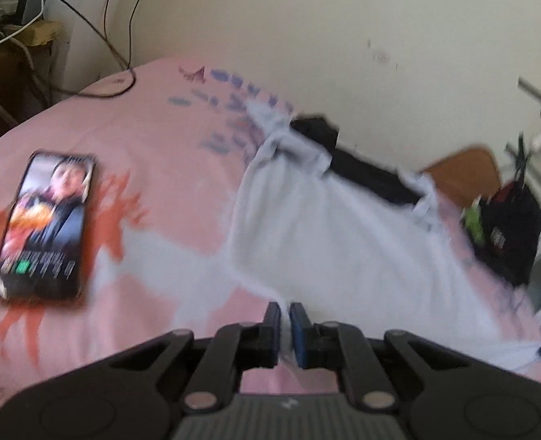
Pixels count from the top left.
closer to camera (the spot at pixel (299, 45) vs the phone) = phone
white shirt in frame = yes
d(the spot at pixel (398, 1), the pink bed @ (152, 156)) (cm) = 54
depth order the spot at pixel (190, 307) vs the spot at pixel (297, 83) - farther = spot at pixel (297, 83)
